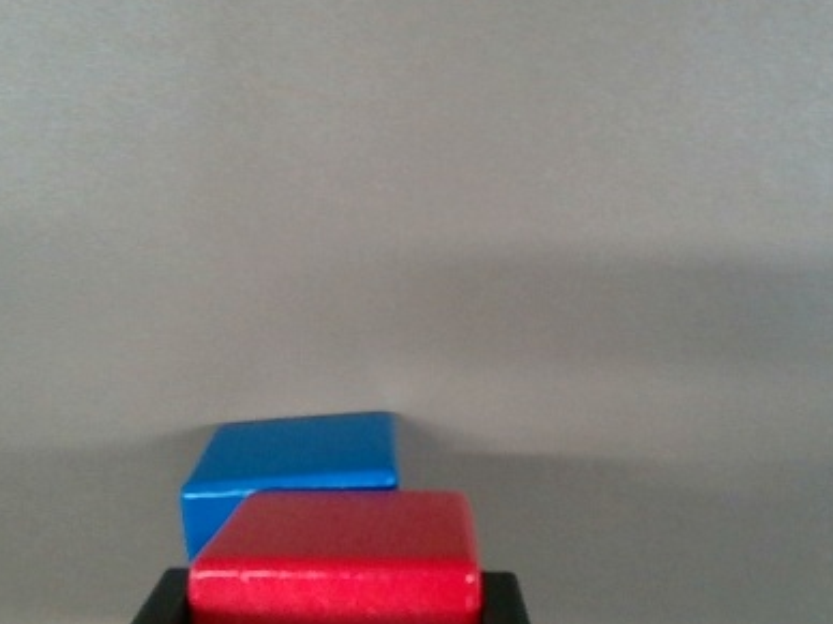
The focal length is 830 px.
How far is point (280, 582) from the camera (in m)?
0.143
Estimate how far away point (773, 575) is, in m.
0.247
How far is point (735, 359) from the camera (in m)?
0.236
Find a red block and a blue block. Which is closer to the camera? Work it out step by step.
Red block: pixel (335, 601), depth ≈ 14.2 cm
Blue block: pixel (297, 453), depth ≈ 20.7 cm
Compare the depths: 14.2 < 20.7
Answer: red block
